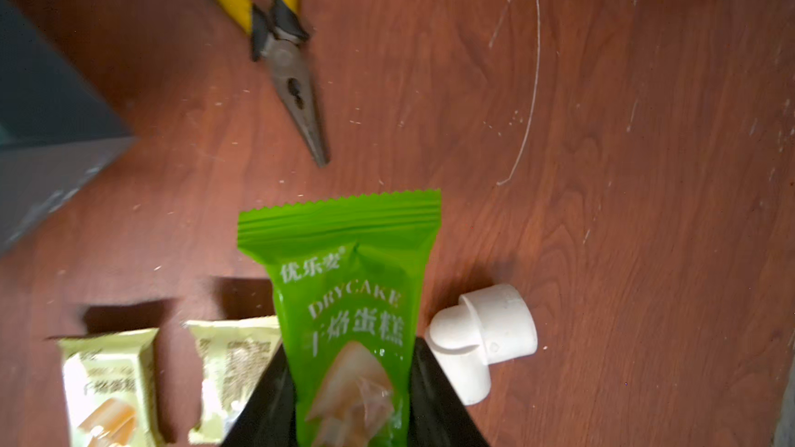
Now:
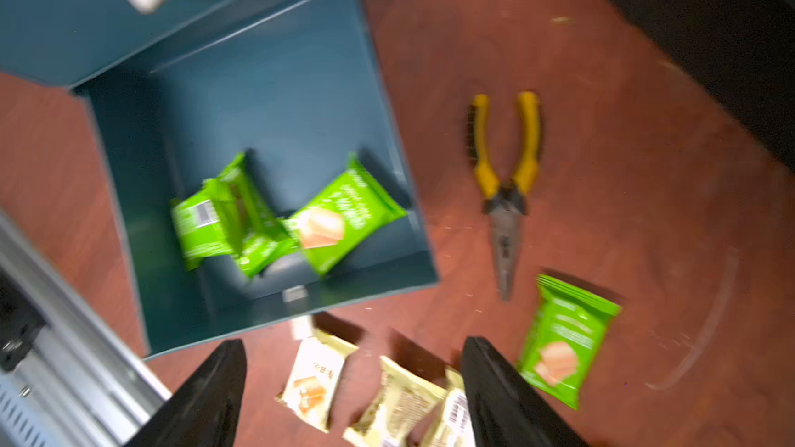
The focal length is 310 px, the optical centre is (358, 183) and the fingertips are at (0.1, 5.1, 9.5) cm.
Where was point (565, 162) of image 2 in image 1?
out of view
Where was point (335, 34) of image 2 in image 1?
out of view
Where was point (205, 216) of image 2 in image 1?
out of view
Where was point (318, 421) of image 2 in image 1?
out of view
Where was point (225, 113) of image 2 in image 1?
out of view
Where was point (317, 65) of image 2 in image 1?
out of view
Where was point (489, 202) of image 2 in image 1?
[253, 37]
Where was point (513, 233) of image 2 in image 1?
[299, 70]
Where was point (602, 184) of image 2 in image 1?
out of view
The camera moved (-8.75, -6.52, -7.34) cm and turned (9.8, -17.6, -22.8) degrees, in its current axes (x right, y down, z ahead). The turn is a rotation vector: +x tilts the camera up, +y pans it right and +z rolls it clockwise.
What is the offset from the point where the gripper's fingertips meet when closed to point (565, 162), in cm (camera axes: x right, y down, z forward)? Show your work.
In image 1: out of view, so can't triangulate
Depth by eye ≈ 25.8 cm
Right of the camera = (x − centre x) × depth / focal length = (565 − 358) × 25.8 / 310 = 17.2 cm
Down from the camera = (y − centre y) × depth / focal length = (162 − 183) × 25.8 / 310 = -1.7 cm
From the fingertips = (right, down, depth) − fingertips = (17.2, -1.7, 25.8) − (0.1, 5.1, 9.5) = (17.1, -6.8, 16.3) cm
Between the fingers? no
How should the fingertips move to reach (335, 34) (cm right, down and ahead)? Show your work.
In image 1: out of view, so can't triangulate
Depth by eye ≈ 22.8 cm
Right of the camera ≈ -1.7 cm
Down from the camera ≈ -10.3 cm
From the fingertips = (right, down, depth) − fingertips = (-1.7, -10.3, 22.8) − (0.1, 5.1, 9.5) = (-1.8, -15.4, 13.3) cm
Between the fingers? no
